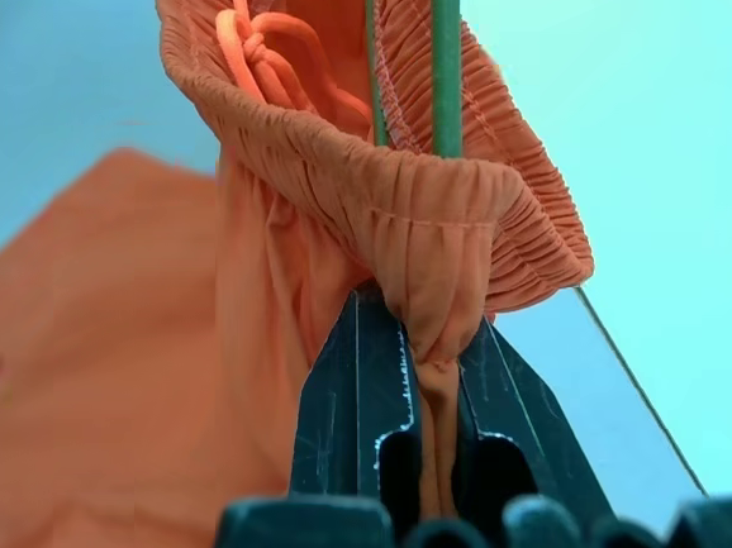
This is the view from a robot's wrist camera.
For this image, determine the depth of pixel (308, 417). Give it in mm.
62 mm
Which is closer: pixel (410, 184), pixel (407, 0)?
pixel (410, 184)
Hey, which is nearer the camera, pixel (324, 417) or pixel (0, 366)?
pixel (324, 417)
